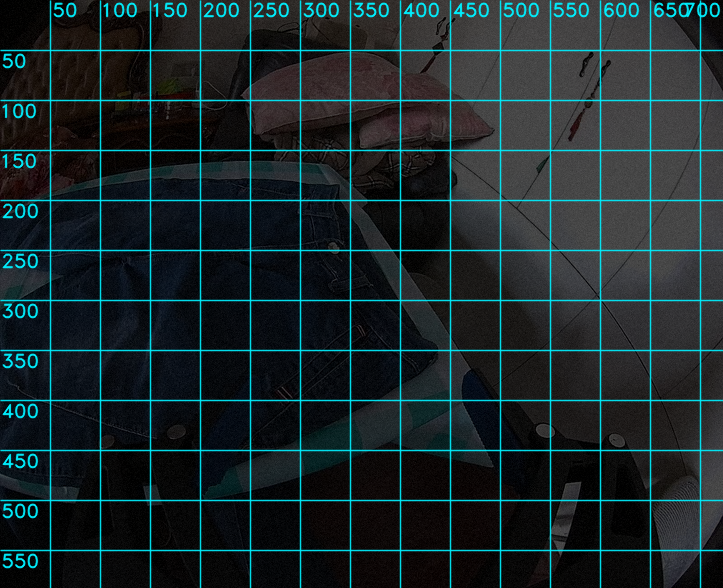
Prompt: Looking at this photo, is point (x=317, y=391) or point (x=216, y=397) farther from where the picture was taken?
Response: point (x=317, y=391)

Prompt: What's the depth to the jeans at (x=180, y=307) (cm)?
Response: around 23 cm

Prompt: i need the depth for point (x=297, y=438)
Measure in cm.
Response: around 20 cm

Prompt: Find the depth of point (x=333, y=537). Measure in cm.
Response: around 59 cm

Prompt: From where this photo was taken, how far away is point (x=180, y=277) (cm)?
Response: around 25 cm

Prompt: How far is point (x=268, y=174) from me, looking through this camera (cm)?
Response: around 50 cm

